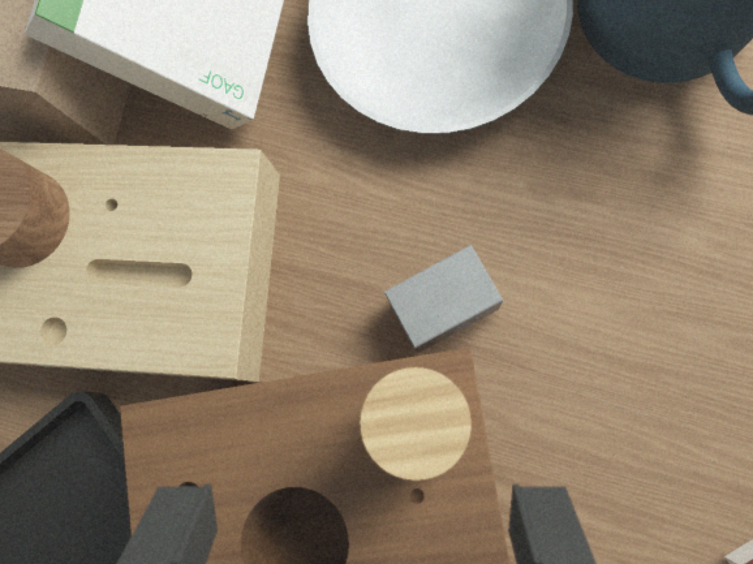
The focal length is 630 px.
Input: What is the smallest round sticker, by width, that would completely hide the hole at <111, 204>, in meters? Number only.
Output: 0.006
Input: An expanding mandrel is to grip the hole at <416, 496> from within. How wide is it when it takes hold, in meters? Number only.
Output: 0.005
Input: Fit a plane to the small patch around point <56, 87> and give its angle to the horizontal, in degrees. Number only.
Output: 90
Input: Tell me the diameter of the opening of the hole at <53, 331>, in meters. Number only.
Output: 0.014
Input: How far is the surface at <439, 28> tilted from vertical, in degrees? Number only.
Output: 90
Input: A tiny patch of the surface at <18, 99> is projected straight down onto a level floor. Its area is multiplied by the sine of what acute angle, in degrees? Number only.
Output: 0
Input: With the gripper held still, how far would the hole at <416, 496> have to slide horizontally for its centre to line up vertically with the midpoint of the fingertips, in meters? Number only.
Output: 0.012
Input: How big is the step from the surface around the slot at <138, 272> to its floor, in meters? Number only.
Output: 0.009
